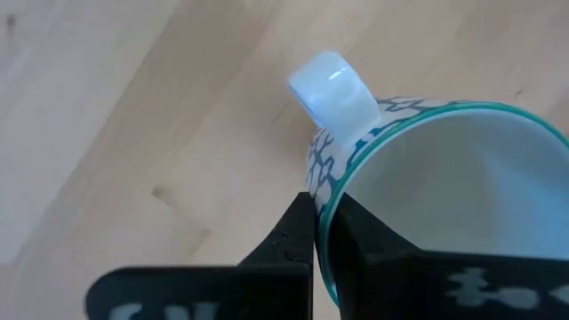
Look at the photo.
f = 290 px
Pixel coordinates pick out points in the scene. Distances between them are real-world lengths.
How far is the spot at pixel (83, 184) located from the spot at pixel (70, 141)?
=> Approximately 2.7 cm
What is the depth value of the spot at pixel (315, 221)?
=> Approximately 8.7 cm
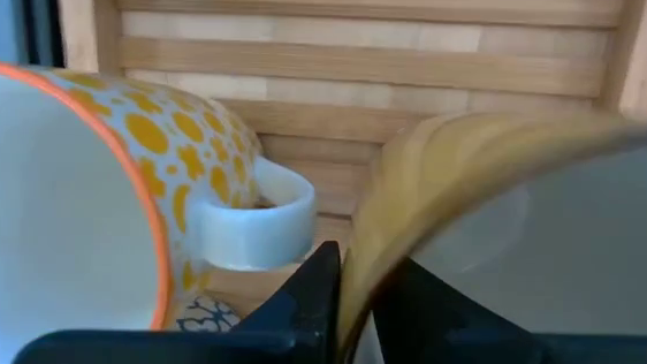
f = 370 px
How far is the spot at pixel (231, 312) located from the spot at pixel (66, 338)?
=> Approximately 18.2 cm
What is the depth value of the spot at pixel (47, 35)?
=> Approximately 19.3 cm
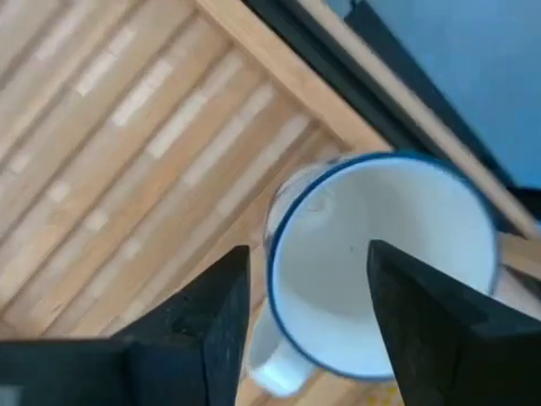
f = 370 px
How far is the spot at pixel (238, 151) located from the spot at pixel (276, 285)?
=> Approximately 11.7 cm
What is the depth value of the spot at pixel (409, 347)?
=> Approximately 7.8 cm
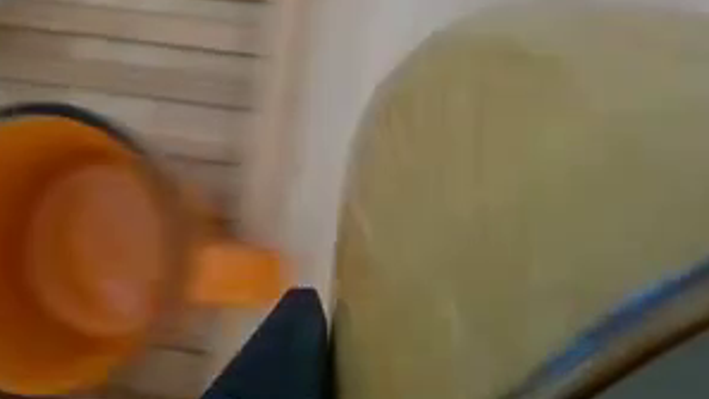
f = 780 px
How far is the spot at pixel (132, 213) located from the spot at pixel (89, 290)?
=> Approximately 4.0 cm
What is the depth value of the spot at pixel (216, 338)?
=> Approximately 36.7 cm
